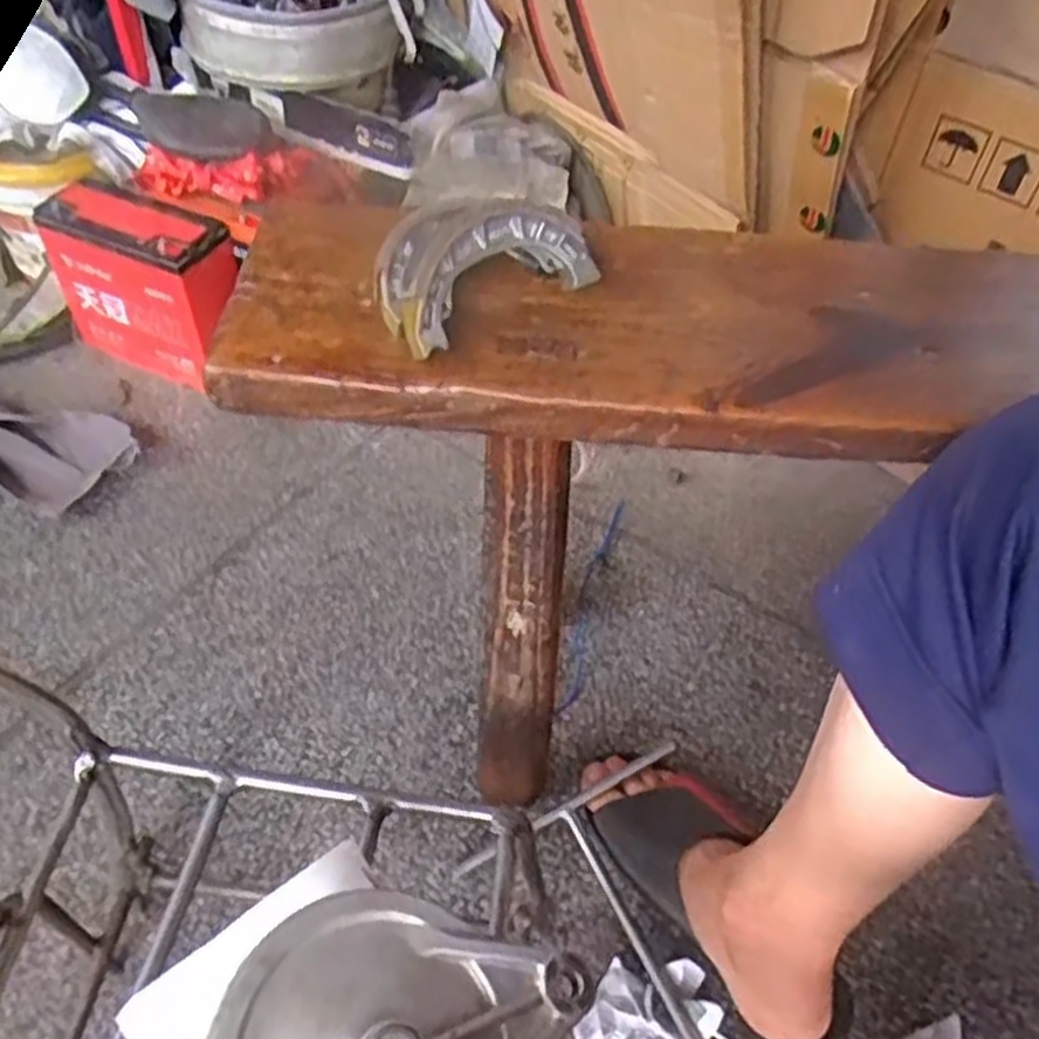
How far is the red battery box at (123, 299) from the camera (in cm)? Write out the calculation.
Endpoints: (32, 219), (235, 285)
Physical size: about 22.7 cm
Apparent size = sqrt((235 - 32)^2 + (285 - 219)^2) = 213 px
Focal length: about 910 px
Depth = focal length * physical size / apparent size = 910 * 22.7 / 213 = 97.0 cm
